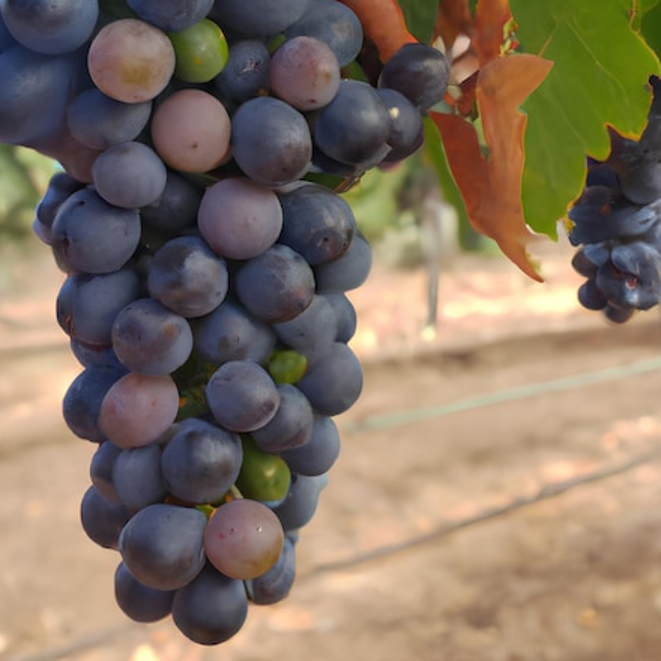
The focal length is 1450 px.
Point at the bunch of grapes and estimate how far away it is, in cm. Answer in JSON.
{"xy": [185, 203], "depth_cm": 27.6}
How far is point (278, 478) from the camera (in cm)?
28.3
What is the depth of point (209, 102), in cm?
26.9
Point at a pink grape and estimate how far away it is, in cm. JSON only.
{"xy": [131, 60], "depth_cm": 25.9}
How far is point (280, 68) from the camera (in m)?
0.27
